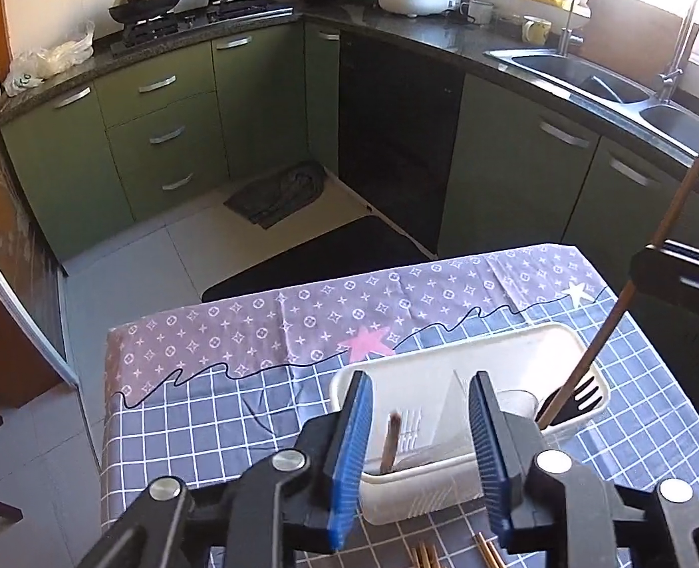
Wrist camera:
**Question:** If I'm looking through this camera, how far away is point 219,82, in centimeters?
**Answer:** 143.1

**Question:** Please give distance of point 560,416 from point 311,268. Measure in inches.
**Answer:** 53.0

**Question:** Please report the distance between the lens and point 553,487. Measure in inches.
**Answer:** 2.6

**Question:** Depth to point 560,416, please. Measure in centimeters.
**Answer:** 18.8

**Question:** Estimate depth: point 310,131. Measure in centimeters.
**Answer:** 182.6

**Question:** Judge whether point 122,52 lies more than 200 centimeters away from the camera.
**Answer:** No

